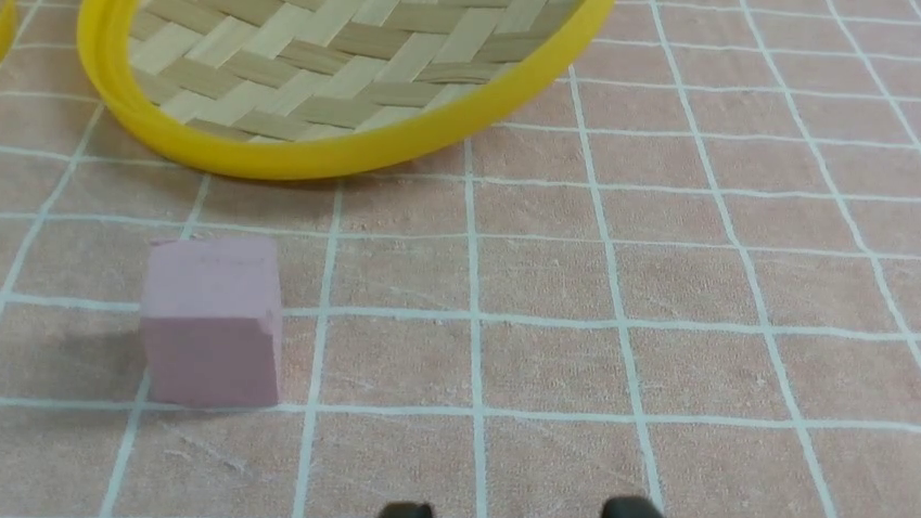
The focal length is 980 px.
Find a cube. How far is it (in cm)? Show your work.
Pixel: (209, 320)
Endpoints: (210, 240), (210, 406)
Apparent size = 406 - 240 = 166 px
Actual size ≈ 4.7 cm
Depth = focal length · actual size / apparent size = 980 · 4.7 / 166 = 27.7 cm
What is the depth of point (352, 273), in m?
0.320
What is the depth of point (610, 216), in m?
0.351
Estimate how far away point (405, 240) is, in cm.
33.5
